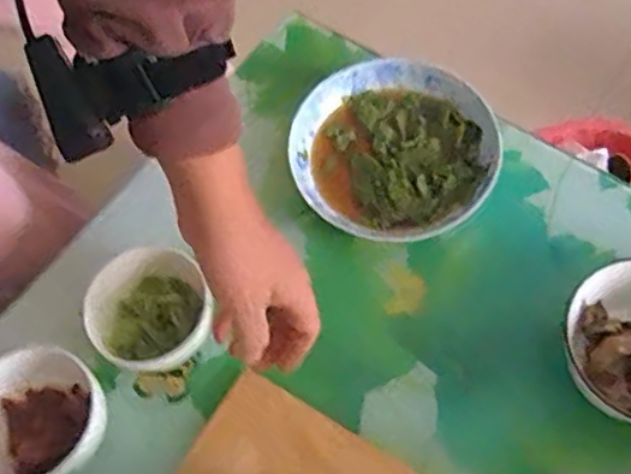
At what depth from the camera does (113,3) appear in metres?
0.349

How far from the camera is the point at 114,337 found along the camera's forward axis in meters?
0.598

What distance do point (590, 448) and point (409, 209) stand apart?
0.796ft

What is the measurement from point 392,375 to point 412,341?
0.115 ft

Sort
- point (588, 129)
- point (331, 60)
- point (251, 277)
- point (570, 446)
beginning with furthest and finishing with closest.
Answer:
point (588, 129) > point (331, 60) > point (570, 446) > point (251, 277)

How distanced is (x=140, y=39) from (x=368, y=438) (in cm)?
35.5

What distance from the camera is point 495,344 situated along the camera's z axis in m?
0.590

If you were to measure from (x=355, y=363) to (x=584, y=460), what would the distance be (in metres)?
0.193

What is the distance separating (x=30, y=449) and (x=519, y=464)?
376 mm

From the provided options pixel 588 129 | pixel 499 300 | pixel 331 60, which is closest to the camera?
pixel 499 300

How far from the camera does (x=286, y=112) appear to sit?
29.58 inches

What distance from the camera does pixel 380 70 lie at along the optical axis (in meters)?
0.686

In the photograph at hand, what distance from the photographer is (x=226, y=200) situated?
42.2 centimetres

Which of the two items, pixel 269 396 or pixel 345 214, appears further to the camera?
pixel 345 214

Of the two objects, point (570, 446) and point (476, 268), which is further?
point (476, 268)

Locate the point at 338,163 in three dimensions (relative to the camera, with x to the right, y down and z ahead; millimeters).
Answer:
(23, -71, 666)

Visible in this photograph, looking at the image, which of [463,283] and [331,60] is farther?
[331,60]

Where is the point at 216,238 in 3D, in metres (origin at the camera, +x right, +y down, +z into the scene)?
(-0.059, 0.001, 0.424)

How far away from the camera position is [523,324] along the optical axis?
59.6 centimetres

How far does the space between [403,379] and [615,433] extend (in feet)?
0.569

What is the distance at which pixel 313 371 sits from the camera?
1.920 feet

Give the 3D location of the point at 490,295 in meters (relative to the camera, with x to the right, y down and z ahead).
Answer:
(0.156, 0.051, 0.612)

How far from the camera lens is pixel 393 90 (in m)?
0.681
